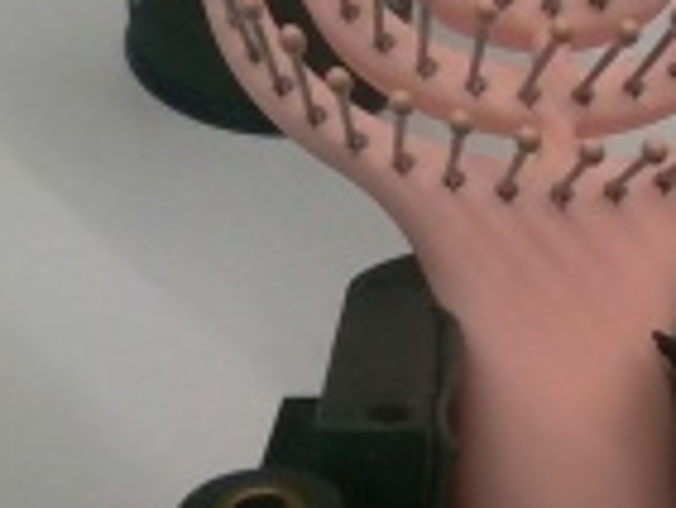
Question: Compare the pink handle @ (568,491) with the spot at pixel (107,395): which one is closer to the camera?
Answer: The pink handle @ (568,491)

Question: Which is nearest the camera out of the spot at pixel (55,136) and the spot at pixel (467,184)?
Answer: The spot at pixel (467,184)

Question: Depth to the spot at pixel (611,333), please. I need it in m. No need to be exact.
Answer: 0.09 metres

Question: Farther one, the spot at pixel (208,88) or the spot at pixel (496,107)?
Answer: The spot at pixel (208,88)

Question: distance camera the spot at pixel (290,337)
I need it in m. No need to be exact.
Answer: 0.24 metres

